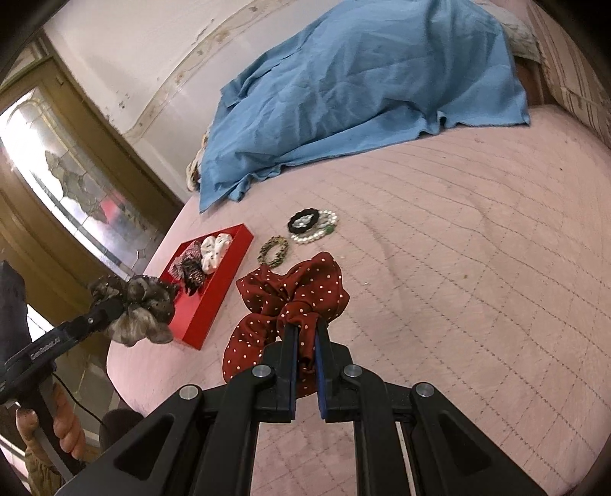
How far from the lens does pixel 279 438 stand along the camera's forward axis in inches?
6.87

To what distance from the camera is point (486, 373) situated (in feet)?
0.413

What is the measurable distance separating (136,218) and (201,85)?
29.96 inches

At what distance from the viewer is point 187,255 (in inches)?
18.96

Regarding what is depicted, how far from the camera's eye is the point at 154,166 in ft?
3.554

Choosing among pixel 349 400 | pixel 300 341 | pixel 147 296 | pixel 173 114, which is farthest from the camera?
pixel 173 114

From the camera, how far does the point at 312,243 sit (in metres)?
0.341

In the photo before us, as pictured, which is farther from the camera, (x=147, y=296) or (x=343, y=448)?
(x=147, y=296)

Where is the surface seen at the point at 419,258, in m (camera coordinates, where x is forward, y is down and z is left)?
(0.234, -0.006, -0.128)

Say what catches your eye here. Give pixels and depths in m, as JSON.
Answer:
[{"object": "red scrunchie", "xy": [290, 294], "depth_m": 0.133}]

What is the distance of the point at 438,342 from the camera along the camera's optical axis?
0.554ft

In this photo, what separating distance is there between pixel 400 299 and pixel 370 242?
0.306 ft

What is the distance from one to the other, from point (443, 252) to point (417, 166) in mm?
187

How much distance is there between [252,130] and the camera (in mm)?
551

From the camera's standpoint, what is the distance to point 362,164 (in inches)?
16.26

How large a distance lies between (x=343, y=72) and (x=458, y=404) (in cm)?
57.8

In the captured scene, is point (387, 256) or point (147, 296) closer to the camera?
point (147, 296)

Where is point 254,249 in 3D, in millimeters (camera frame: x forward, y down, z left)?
(413, -25, 85)
